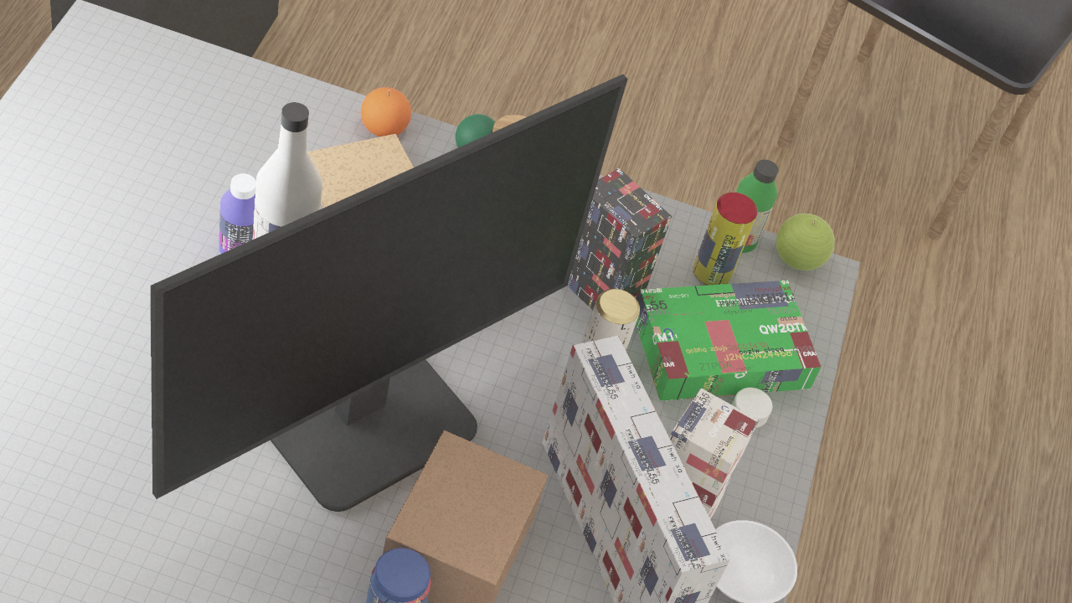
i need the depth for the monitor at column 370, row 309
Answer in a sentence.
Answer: From the viewpoint of this photo, the monitor at column 370, row 309 is 1.77 m away.
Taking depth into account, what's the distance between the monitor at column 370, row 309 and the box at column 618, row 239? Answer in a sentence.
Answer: Between the monitor at column 370, row 309 and the box at column 618, row 239, the distance is 0.38 m.
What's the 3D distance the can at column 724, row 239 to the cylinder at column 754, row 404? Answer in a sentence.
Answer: The Euclidean distance from the can at column 724, row 239 to the cylinder at column 754, row 404 measures 0.22 m.
